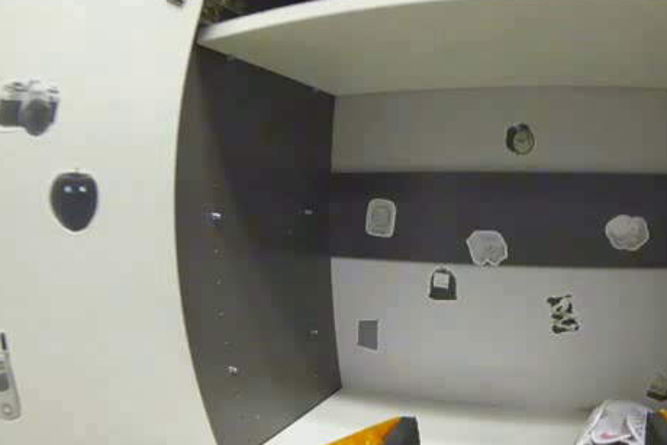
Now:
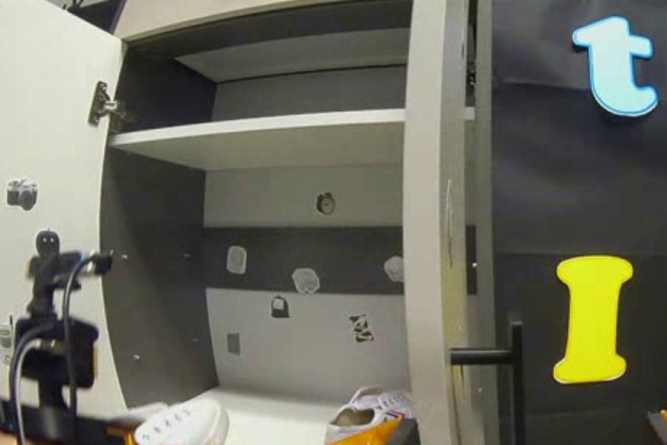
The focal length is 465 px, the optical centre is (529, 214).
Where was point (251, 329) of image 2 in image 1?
[396, 315]
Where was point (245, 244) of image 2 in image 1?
[394, 196]
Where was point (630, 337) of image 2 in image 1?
out of view
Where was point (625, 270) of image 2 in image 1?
out of view
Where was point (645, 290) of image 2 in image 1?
out of view
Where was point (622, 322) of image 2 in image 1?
out of view
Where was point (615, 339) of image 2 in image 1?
out of view
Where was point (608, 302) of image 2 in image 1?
out of view
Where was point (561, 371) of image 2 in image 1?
out of view
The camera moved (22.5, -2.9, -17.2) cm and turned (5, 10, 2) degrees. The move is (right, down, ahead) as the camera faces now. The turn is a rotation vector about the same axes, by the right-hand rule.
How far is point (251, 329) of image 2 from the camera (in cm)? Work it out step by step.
Same point in image 1: (396, 315)
Lens distortion: too large to triangulate
Estimated depth ≈ 68.0 cm
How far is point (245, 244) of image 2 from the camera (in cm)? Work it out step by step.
Same point in image 1: (394, 196)
Lens distortion: too large to triangulate
Estimated depth ≈ 69.3 cm
